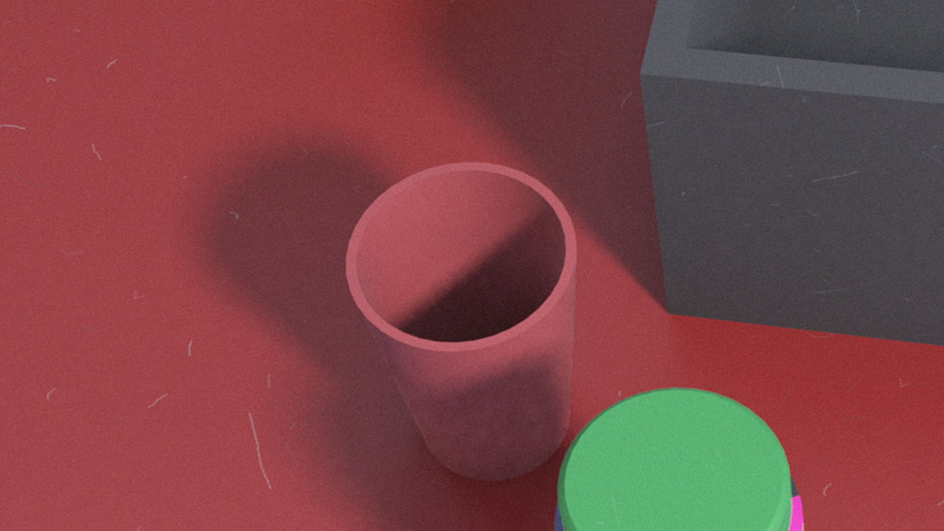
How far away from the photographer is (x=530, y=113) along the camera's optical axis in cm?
95.0

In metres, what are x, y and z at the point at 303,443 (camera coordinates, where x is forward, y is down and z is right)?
(0.885, 0.055, -0.053)

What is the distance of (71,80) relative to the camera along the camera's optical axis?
98.3cm

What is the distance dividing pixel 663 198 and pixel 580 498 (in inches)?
6.16

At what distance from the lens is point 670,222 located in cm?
85.5

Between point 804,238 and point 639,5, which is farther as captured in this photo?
point 639,5

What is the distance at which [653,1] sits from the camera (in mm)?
972

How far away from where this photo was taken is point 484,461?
0.857 metres

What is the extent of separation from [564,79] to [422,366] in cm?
18.2

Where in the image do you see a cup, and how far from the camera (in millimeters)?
[468,287], 867 millimeters

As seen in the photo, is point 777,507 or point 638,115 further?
point 638,115

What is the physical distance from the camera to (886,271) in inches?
33.52

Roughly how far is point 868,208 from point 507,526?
0.476 feet

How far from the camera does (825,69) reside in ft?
2.599

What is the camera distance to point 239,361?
90.6 cm

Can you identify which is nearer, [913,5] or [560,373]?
[560,373]

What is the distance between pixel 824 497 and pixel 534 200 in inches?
5.00

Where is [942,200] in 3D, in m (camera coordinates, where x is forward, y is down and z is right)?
(0.816, -0.019, 0.135)
